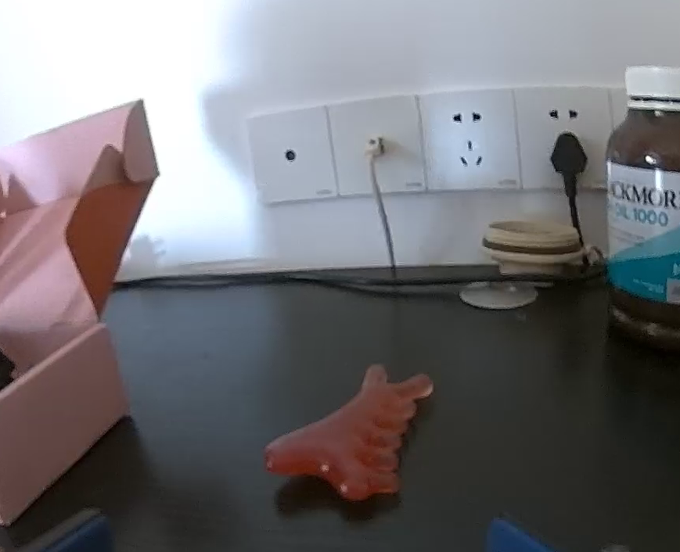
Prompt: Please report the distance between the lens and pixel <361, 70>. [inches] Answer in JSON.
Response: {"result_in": 20.4}

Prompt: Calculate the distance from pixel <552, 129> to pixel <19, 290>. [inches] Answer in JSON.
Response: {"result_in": 17.3}

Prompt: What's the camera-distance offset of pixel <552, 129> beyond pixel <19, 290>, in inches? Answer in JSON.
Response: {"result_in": 4.6}

